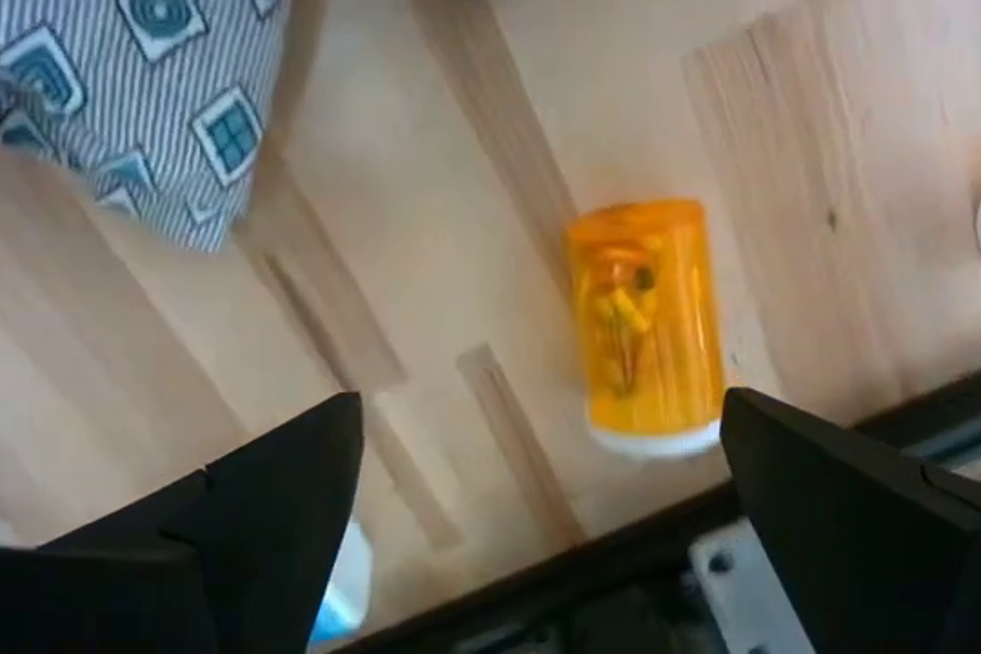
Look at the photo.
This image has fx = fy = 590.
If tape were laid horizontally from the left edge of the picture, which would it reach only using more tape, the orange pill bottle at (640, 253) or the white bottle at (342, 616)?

the orange pill bottle

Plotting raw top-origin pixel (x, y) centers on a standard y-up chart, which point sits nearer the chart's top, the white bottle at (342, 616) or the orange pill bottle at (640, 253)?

the white bottle

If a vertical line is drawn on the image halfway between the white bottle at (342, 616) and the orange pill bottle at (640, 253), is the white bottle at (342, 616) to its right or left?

left

